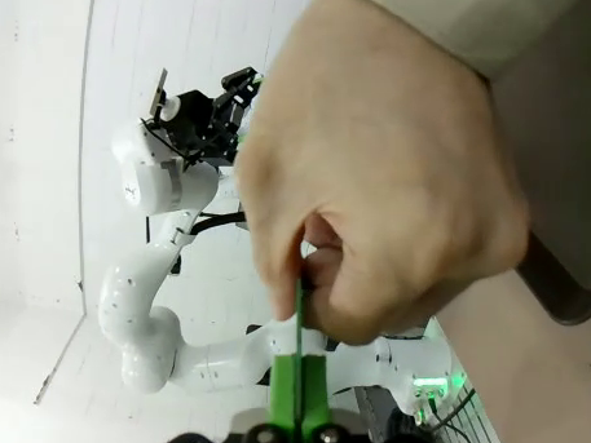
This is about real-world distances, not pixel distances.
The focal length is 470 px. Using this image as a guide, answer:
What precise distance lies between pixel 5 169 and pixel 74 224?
0.679 metres

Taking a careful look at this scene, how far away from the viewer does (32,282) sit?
3279 mm

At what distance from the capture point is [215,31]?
2.735 meters

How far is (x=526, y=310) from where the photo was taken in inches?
21.22

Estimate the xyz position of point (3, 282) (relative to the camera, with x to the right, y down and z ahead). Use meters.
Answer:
(-2.399, 0.463, 3.263)

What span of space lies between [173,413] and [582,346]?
2805 mm

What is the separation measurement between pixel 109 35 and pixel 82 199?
3.818 ft

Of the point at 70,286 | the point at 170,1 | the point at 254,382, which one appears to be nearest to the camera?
the point at 254,382

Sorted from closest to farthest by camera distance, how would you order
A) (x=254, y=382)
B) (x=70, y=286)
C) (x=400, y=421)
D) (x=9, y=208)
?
(x=254, y=382) < (x=400, y=421) < (x=9, y=208) < (x=70, y=286)

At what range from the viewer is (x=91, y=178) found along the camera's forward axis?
302.3 cm

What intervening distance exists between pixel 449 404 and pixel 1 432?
268.9cm

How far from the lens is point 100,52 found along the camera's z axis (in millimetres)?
2716

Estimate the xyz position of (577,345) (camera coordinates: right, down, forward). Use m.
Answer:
(0.311, 0.131, 0.431)

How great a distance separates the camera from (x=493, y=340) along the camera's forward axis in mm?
606

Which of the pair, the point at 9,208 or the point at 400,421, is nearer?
the point at 400,421

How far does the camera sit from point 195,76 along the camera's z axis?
283.1 cm

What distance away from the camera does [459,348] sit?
695mm

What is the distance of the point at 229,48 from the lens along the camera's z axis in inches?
109.53

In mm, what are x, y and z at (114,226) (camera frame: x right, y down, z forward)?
(-1302, 25, 3171)

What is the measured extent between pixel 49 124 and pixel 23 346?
162.6cm

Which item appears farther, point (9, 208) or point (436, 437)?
point (9, 208)

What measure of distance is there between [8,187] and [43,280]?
795 millimetres

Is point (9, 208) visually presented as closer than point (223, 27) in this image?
No
